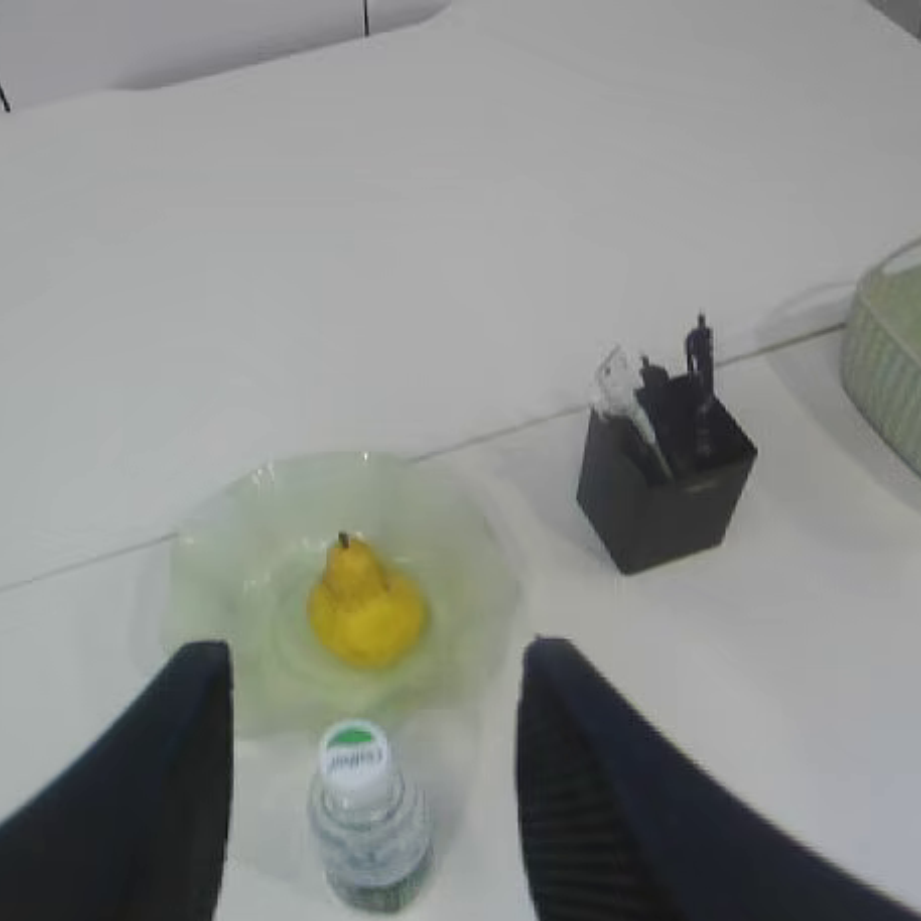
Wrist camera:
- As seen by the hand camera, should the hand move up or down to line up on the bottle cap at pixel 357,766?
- Down.
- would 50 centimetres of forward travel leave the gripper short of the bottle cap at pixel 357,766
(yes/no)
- No.
